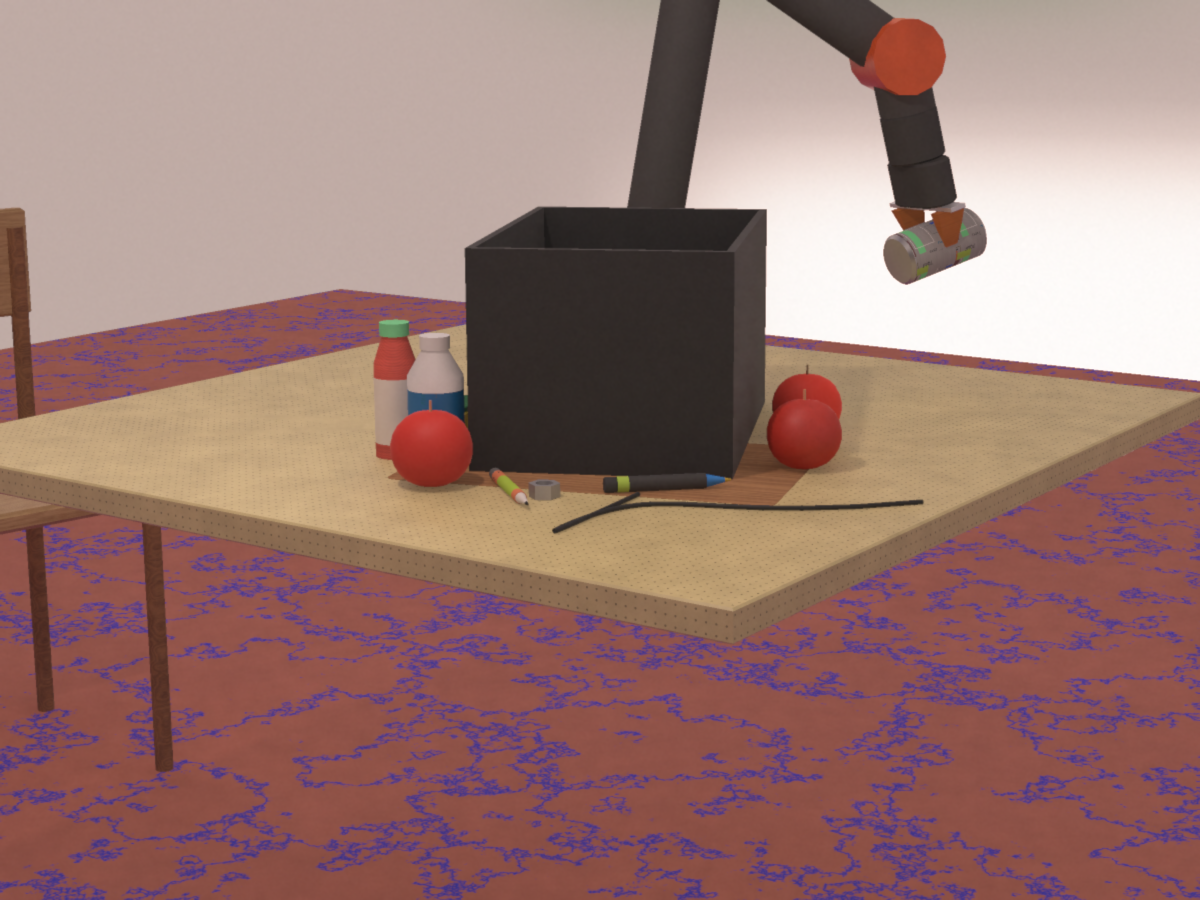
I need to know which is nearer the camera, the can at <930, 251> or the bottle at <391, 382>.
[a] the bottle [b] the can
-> a
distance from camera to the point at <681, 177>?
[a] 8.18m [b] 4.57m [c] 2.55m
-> c
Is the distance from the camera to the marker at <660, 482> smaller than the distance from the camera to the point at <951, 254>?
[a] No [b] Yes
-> b
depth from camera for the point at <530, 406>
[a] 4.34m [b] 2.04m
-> b
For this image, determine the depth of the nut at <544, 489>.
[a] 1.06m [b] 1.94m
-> b
